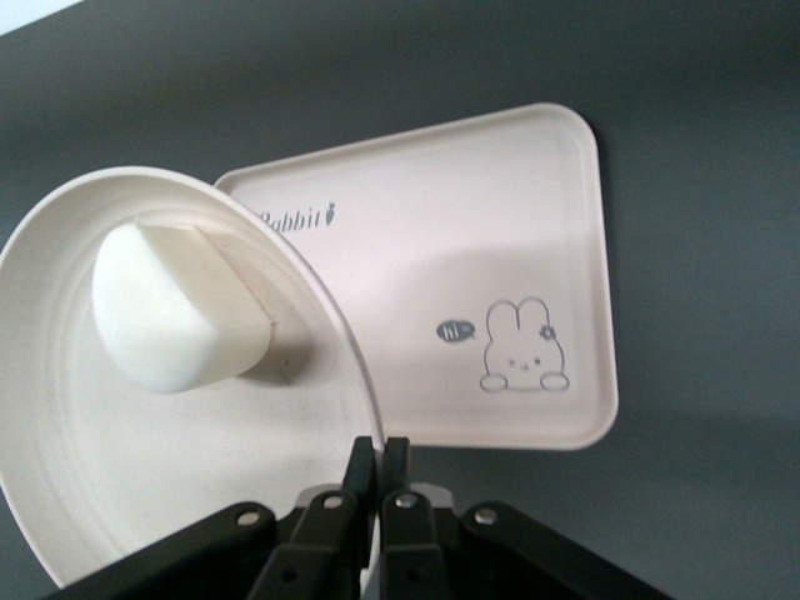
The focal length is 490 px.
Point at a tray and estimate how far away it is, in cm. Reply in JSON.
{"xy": [500, 288], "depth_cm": 32.2}
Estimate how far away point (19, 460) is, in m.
0.210
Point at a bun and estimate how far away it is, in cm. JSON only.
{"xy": [176, 319], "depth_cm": 16.5}
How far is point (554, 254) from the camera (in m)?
0.307
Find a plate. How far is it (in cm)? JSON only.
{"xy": [164, 413], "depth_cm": 21.9}
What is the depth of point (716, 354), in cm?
28.4
